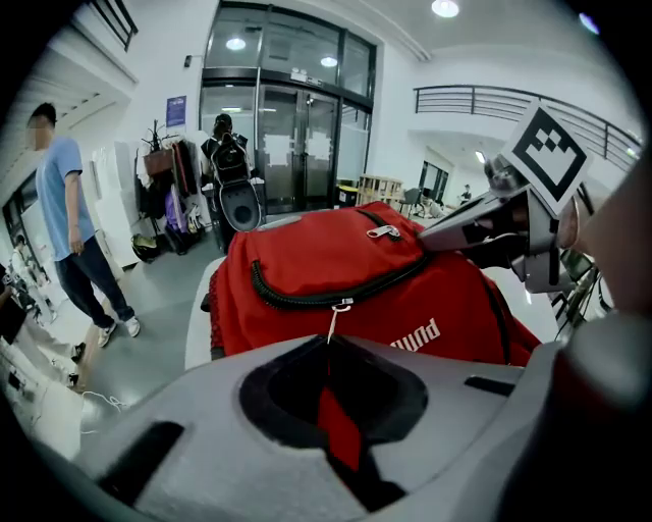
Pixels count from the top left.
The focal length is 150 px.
Guess how far the black zipper at x=295, y=296 is from the lens. Give it in mm. Number only. 117
How far back from the lens is the spot at pixel x=330, y=304? Give it in mm. Number only. 117
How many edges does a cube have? A cube has twelve edges.
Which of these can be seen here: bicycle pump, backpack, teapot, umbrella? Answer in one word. Backpack
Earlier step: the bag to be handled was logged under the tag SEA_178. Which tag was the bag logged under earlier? The bag was logged under the tag SEA_178.
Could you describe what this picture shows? A gripper is up close to a red Puma bag in a bright, high-ceilinged room, with a person in a blue T-shirt walking on the left and glass doors in the background.
Given the spot at pixel x=199, y=292 and the spot at pixel x=208, y=141, return the one closer to the camera. spot at pixel x=199, y=292
